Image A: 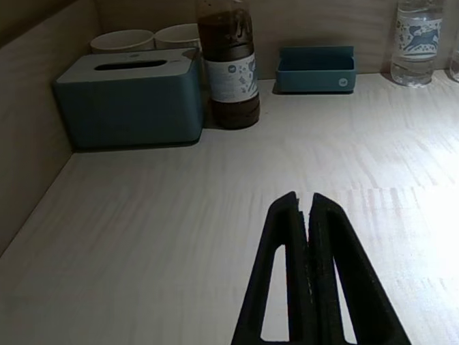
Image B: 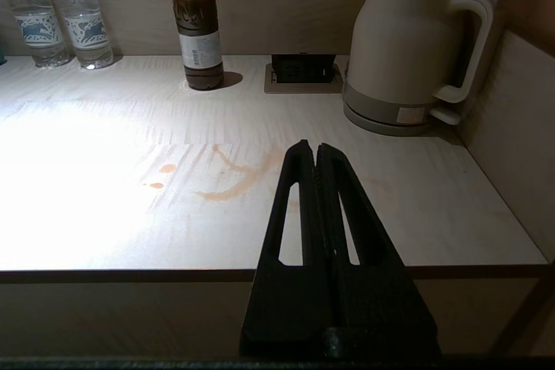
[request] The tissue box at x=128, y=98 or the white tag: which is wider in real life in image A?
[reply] tissue box
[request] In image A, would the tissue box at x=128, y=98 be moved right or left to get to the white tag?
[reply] right
